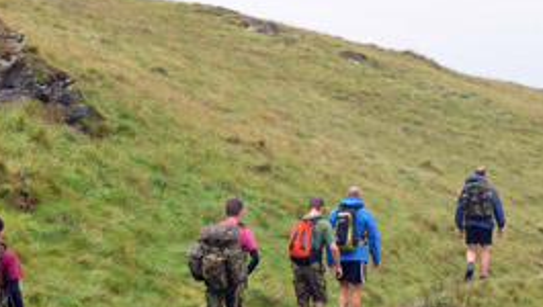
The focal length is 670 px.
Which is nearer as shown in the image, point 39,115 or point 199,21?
point 39,115

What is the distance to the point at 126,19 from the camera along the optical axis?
50329 mm

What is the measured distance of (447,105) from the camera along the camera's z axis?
54105mm

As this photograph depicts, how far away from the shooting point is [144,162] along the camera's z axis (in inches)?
804

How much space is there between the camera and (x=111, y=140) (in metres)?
21.1

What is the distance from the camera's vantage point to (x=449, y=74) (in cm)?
7142

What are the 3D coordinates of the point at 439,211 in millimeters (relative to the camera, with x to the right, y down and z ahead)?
(7331, 2537, 28823)

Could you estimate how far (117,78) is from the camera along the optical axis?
27677 mm

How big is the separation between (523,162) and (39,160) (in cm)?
3520

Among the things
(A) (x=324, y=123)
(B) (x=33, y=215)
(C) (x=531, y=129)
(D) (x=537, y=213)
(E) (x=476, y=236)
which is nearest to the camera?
(B) (x=33, y=215)

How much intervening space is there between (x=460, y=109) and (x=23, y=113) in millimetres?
41166

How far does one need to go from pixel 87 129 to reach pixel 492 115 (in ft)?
134

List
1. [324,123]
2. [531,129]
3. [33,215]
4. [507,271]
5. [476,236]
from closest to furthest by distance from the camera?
[33,215], [476,236], [507,271], [324,123], [531,129]

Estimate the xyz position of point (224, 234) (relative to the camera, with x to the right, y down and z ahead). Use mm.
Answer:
(-748, 1311, 10937)

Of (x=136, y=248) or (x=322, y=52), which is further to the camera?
(x=322, y=52)

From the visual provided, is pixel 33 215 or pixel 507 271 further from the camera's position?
pixel 507 271

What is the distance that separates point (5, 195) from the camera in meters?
15.1

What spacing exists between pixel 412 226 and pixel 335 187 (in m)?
3.43

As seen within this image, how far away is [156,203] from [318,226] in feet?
22.7

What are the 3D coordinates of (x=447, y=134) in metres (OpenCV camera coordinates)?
(12.52, -1.38, 46.98)

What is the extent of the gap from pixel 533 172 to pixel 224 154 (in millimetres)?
25940

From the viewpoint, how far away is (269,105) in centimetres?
3865

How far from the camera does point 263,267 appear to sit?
677 inches
